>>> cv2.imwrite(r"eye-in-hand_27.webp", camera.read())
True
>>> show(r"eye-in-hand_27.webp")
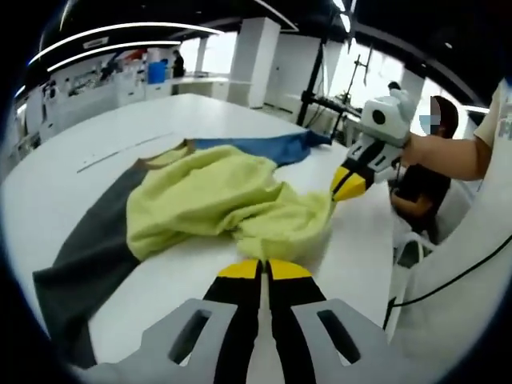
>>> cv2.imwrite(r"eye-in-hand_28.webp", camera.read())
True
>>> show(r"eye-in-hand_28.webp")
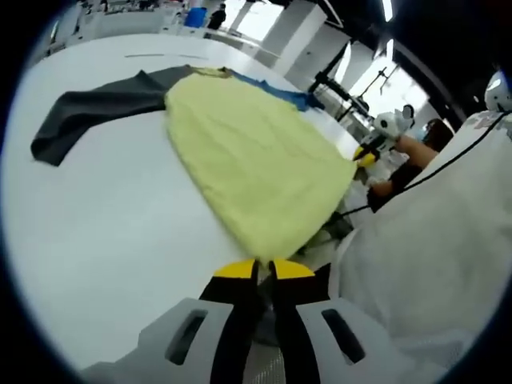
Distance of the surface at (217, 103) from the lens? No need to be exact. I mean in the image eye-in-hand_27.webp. Along the camera's viewing axis, the surface at (217, 103) is 77 cm out.
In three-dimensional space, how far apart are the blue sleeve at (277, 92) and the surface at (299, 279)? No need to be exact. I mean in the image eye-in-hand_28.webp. The direct distance between the blue sleeve at (277, 92) and the surface at (299, 279) works out to 51 cm.
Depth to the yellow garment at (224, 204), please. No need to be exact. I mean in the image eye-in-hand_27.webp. The distance from the camera to the yellow garment at (224, 204) is 18 cm.
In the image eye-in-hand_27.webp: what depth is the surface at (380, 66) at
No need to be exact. The range from the camera to the surface at (380, 66) is 261 cm.
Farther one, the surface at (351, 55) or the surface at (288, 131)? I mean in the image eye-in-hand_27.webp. When the surface at (351, 55) and the surface at (288, 131) are compared by camera distance, the farther is the surface at (351, 55).
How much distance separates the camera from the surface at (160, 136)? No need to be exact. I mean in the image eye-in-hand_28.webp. The depth of the surface at (160, 136) is 16 cm.
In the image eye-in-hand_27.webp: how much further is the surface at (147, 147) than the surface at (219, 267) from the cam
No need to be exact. The range offset of the surface at (147, 147) beyond the surface at (219, 267) is 16 cm.
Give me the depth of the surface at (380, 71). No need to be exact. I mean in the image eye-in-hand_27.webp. The camera is separated from the surface at (380, 71) by 268 cm.
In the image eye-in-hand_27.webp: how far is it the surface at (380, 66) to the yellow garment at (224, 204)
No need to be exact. The segment joining the surface at (380, 66) and the yellow garment at (224, 204) has a length of 491 cm.
